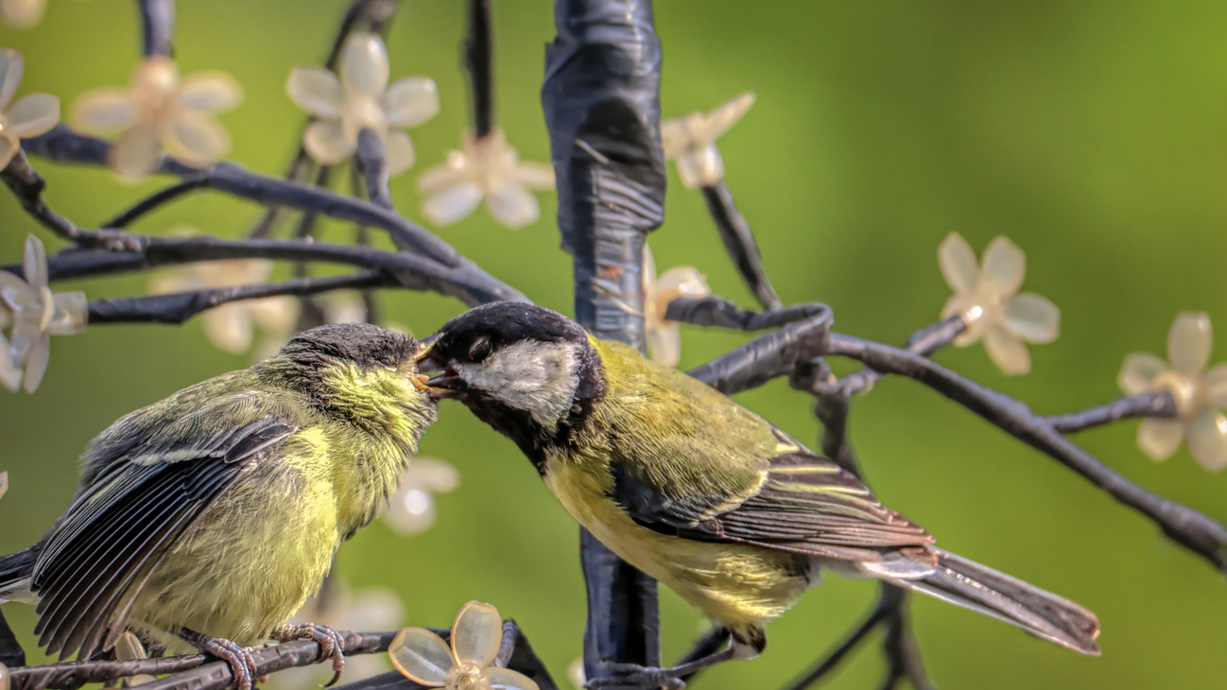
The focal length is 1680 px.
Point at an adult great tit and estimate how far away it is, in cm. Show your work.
Pixel: (703, 481)
Endpoints: (423, 344), (1094, 651)
Apparent size = sqrt((1094 - 423)^2 + (651 - 344)^2) = 738 px
Physical size: about 13.5 cm
Depth = focal length * physical size / apparent size = 1680 * 13.5 / 738 = 30.7 cm
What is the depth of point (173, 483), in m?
0.264
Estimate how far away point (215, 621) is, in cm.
27.2
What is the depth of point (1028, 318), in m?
0.304
